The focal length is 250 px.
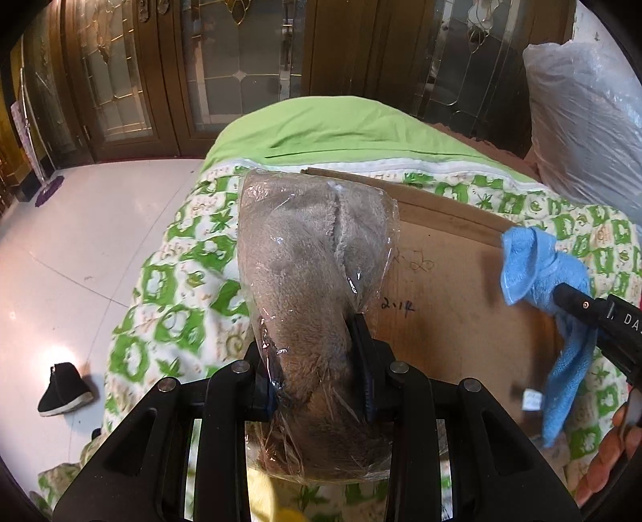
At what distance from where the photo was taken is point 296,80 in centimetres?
73.1

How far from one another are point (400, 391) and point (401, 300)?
12.6 cm

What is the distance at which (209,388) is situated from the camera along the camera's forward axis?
64 millimetres

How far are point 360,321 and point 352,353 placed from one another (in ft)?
0.05

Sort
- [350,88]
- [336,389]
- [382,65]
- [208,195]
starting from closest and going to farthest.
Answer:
1. [336,389]
2. [208,195]
3. [382,65]
4. [350,88]

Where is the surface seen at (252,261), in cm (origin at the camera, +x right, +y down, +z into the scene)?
(-2.7, 0.0, 9.9)

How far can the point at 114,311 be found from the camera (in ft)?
1.90

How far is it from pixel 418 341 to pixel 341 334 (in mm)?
109

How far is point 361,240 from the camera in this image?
12.2cm

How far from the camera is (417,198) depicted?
0.20 metres

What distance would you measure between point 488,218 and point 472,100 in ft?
2.76

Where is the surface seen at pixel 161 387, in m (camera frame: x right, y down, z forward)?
(-0.051, 0.041, 0.061)

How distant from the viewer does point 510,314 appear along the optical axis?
7.34 inches

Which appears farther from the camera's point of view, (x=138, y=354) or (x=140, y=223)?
(x=140, y=223)

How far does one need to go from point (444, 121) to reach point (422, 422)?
40.88 inches

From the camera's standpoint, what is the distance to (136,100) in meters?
0.76

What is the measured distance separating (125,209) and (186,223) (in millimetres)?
956

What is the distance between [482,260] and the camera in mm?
211

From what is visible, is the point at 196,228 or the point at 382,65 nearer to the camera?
the point at 196,228

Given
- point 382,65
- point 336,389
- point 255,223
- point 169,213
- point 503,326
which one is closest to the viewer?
point 336,389

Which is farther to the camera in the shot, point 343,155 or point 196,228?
point 343,155

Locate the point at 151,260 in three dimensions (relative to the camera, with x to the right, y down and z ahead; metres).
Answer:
(-0.156, -0.002, 0.195)

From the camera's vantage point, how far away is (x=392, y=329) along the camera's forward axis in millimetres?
174
